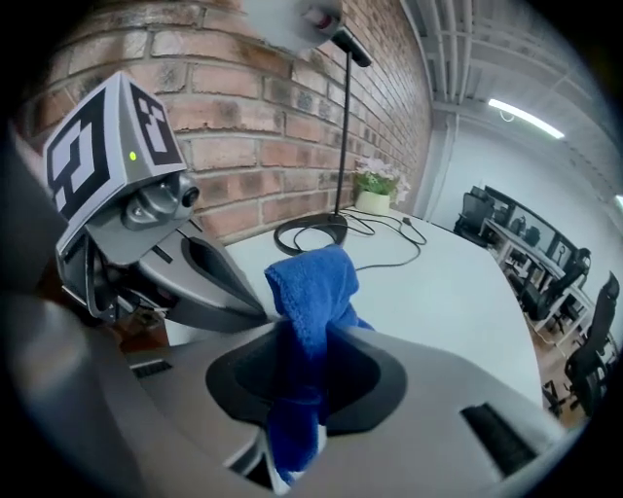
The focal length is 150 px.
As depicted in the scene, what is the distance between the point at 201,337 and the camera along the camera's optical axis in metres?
0.115

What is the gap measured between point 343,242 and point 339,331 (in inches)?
8.72

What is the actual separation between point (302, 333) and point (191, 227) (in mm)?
125

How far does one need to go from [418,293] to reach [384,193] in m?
0.409

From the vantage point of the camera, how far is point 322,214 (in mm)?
386

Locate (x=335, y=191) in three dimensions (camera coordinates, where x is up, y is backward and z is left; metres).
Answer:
(0.184, -0.457, -0.082)

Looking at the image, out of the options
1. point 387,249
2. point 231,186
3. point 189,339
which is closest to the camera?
point 189,339

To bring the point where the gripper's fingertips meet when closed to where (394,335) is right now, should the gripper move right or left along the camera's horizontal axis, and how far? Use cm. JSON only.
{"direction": "right", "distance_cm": 10.3}

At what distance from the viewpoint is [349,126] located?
0.371m

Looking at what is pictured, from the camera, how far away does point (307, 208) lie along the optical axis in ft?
1.294

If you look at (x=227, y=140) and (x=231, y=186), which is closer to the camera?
(x=227, y=140)

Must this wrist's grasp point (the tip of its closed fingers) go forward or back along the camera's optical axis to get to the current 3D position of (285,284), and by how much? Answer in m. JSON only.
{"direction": "back", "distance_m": 0.018}

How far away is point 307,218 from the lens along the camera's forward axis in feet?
1.190

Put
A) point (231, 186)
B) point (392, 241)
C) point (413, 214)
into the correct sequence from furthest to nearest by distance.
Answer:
point (413, 214), point (392, 241), point (231, 186)

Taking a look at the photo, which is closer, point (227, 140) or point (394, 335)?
point (394, 335)

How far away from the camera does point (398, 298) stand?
0.609 feet

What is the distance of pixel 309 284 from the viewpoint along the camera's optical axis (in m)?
0.094

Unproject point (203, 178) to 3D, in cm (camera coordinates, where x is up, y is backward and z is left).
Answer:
(10.7, -18.6, 16.5)

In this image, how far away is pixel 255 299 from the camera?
12.2 centimetres

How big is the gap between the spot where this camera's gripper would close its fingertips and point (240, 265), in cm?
15.4

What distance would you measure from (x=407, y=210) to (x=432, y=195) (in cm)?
125.9

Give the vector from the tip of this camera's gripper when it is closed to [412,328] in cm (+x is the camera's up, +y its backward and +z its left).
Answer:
(-4.6, -3.7, -13.1)

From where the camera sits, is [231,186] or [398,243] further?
[398,243]

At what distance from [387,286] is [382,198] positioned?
0.389 meters

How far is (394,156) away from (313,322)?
1062 millimetres

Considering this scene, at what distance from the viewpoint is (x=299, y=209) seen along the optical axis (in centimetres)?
37.3

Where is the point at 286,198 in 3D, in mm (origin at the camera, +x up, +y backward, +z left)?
(113, -329, 55)
